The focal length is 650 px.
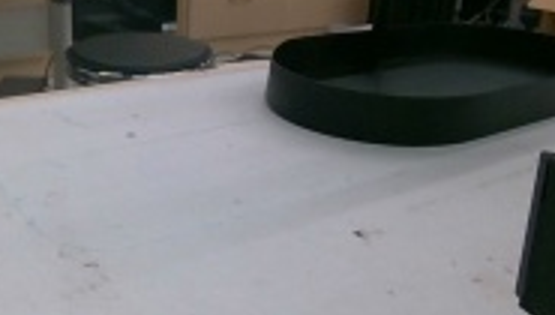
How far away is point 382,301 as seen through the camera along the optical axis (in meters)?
0.244

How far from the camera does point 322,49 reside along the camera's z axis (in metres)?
0.518

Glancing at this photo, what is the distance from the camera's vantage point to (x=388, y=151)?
38.6 centimetres

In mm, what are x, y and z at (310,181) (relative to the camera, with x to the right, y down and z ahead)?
(15, 12, 338)

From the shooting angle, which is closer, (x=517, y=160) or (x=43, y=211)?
(x=43, y=211)

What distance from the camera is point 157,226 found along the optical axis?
27.8 cm

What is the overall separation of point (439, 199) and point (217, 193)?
0.108m

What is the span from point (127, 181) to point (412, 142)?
0.171 metres

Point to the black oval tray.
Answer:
(433, 85)

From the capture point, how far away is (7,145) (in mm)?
345

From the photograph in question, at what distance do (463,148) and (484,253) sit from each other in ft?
0.411

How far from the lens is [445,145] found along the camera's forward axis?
401mm

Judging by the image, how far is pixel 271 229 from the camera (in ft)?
0.940

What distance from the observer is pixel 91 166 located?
330 millimetres

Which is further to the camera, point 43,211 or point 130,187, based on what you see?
point 130,187

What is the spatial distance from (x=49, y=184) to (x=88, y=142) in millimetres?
60

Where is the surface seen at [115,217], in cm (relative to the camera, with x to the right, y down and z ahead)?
(-7.2, 2.7, 28.2)

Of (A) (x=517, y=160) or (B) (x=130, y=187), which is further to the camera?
(A) (x=517, y=160)
